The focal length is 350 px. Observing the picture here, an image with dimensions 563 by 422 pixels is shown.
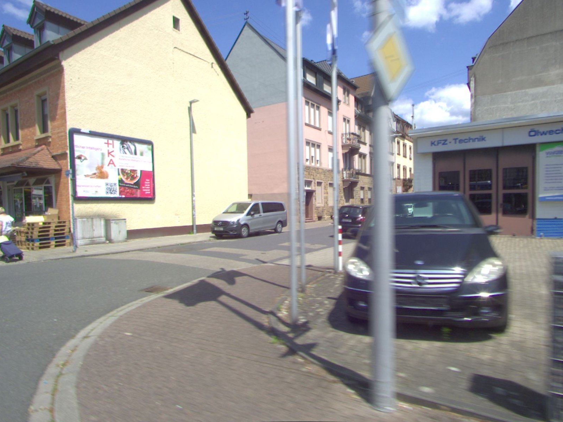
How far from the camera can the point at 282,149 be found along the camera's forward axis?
30.2 m

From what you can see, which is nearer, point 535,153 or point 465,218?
point 465,218

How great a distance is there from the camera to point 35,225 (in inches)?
538

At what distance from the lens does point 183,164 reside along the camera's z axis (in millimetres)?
19333

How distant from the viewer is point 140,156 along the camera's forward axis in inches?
675

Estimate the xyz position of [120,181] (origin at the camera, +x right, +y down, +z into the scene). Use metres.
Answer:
(-7.34, -1.27, 16.27)

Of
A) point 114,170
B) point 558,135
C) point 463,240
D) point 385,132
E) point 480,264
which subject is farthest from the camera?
point 114,170

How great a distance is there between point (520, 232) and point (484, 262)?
35.1 ft

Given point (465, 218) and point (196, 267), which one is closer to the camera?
point (465, 218)

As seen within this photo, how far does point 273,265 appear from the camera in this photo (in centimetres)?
912

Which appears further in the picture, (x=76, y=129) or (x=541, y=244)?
(x=76, y=129)

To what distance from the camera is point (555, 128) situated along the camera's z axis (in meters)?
11.1

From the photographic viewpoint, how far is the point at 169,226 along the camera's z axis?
18.5 meters

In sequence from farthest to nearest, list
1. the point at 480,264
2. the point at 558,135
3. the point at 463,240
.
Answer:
the point at 558,135 > the point at 463,240 > the point at 480,264

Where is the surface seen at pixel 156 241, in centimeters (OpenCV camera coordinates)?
(-571, 135, 1620)

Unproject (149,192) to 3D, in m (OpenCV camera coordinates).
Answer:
(-6.51, -0.86, 17.49)

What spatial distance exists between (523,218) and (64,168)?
58.9 feet

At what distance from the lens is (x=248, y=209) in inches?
721

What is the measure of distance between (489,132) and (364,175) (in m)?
28.4

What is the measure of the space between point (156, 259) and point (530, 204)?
41.8ft

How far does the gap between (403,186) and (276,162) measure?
94.1 ft

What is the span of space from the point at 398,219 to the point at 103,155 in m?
16.1

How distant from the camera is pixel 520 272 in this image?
6539mm
